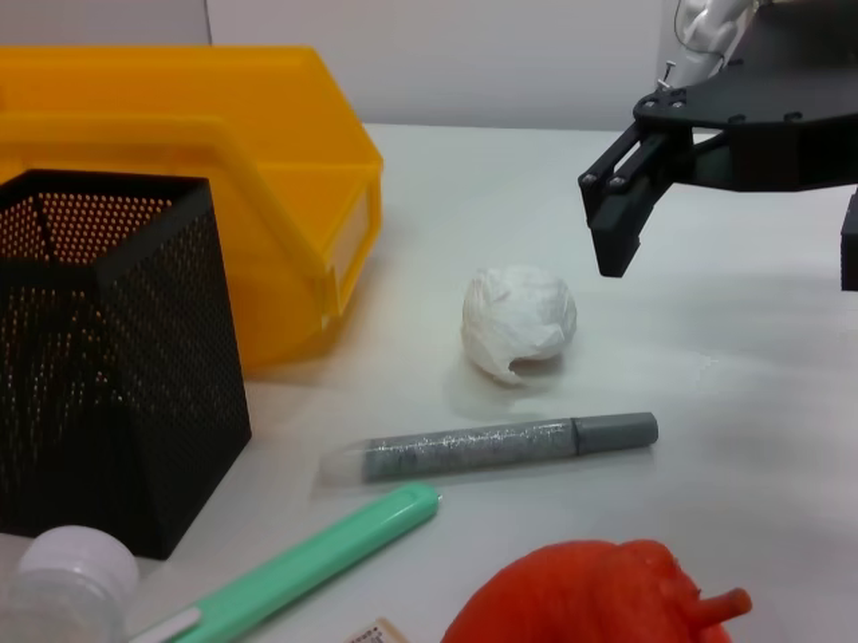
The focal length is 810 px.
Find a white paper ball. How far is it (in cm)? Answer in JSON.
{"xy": [519, 323], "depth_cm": 34.5}
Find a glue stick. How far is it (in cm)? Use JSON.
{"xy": [496, 449], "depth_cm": 30.8}
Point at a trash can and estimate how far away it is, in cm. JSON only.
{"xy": [203, 149], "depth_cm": 31.5}
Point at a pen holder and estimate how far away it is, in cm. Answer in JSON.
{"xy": [109, 348], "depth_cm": 23.7}
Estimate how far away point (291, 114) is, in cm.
43.6
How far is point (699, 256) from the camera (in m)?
0.48
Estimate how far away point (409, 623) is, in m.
0.25
